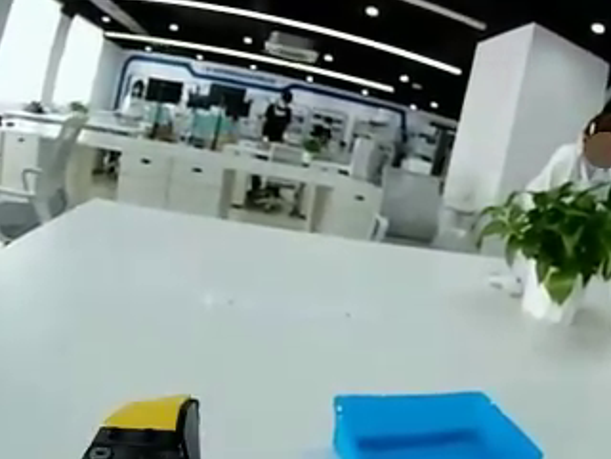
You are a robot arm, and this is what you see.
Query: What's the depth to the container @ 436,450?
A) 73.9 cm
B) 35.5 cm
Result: B)
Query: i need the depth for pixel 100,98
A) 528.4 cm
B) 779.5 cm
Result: A)
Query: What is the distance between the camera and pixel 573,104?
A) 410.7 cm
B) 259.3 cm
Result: B)
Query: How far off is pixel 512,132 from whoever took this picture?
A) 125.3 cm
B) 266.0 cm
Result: B)
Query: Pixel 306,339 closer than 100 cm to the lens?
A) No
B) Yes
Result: B)
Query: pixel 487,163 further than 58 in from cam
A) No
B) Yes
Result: B)
